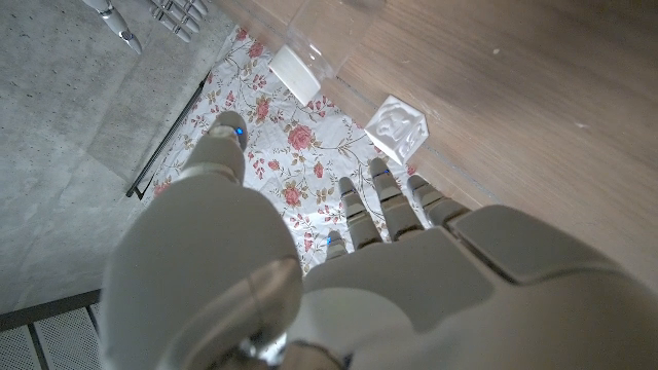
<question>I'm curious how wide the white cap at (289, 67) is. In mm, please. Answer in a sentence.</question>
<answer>The true width of the white cap at (289, 67) is 18 millimetres.</answer>
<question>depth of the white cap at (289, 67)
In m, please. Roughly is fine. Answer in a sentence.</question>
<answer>From the viewpoint of this photo, the white cap at (289, 67) is 0.15 metres away.</answer>
